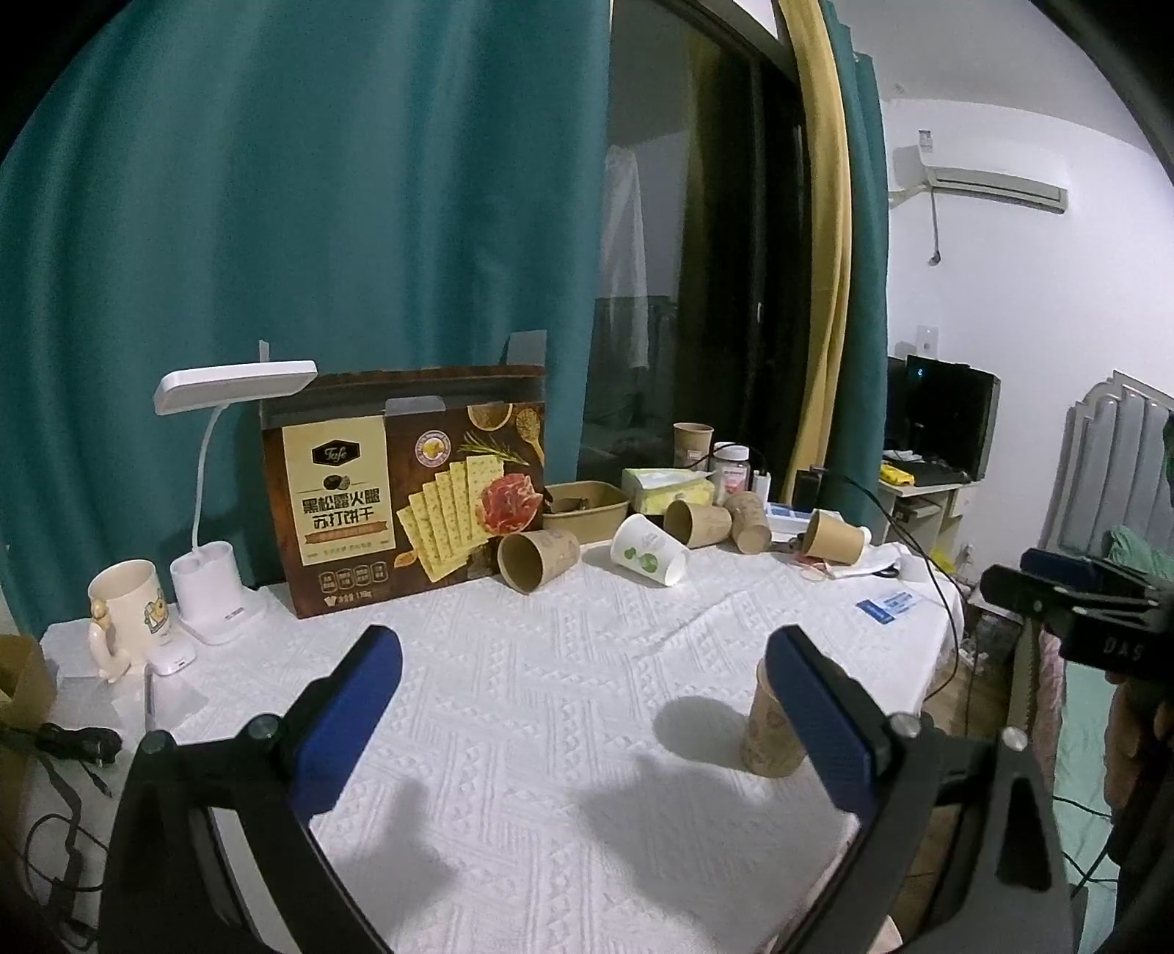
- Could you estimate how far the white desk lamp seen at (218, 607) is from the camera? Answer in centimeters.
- Looks like 37.2 centimeters.
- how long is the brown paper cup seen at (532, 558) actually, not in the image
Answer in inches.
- Estimated 3.9 inches.
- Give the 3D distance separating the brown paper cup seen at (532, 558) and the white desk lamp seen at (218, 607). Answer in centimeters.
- I get 39.1 centimeters.
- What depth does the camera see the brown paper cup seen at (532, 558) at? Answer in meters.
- 0.549 meters or so.
